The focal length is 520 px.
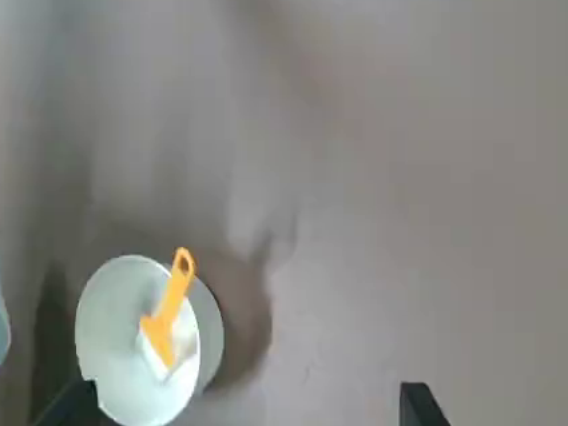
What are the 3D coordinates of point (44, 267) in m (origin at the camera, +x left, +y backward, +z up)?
(0.222, -0.478, -0.051)

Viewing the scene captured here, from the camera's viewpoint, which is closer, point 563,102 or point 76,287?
point 563,102

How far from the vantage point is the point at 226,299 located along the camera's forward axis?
37.9cm

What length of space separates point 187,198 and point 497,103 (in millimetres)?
228

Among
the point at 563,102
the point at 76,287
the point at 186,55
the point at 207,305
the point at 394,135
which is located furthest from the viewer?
the point at 76,287

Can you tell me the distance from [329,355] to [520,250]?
13.5 centimetres

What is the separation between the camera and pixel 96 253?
17.53 inches

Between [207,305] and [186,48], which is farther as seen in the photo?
[186,48]

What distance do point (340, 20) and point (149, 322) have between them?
0.252m

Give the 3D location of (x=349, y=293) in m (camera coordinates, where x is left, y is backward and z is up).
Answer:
(-0.042, -0.333, -0.051)

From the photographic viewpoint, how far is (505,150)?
0.950ft

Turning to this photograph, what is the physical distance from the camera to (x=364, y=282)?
1.077 feet

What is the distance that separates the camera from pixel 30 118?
49.5 centimetres

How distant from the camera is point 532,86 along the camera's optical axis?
284 mm

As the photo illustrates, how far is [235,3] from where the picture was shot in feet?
1.253

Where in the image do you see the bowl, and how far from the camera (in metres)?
[138,353], 0.408 metres

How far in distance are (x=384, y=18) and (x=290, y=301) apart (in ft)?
0.639

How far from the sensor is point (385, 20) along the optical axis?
1.070 ft
